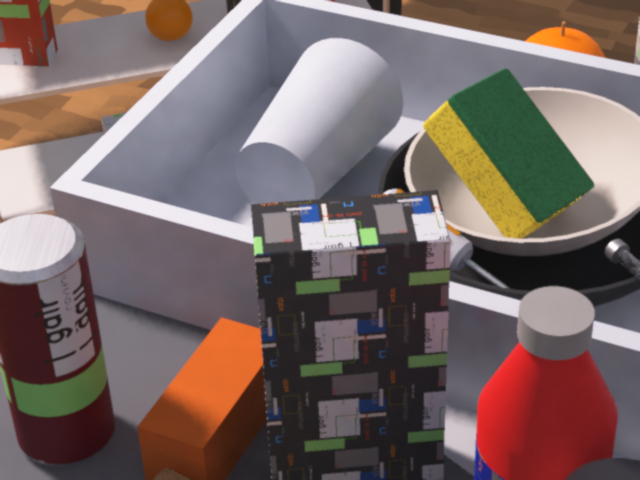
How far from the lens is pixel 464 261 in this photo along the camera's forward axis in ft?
2.66

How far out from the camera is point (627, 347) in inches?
28.22

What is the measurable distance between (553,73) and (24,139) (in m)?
1.29

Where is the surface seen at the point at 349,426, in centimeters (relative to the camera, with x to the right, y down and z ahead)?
(1.4, 9.1, 70.8)

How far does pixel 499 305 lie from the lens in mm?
745

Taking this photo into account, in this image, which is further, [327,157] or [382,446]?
[327,157]

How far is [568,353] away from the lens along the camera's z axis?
573 mm

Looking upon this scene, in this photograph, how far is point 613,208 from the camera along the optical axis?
0.87m

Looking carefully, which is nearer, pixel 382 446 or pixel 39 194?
pixel 382 446

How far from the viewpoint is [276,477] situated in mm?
726

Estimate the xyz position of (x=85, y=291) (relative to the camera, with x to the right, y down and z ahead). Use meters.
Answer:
(-0.116, 0.025, 0.714)

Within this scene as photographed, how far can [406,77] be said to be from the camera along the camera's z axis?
99.3 centimetres

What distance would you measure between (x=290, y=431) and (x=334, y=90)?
0.916ft

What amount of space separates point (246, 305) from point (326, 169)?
11.4 cm

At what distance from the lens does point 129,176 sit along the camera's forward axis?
894mm

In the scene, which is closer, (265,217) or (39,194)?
(265,217)

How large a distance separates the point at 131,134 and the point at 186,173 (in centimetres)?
8.7
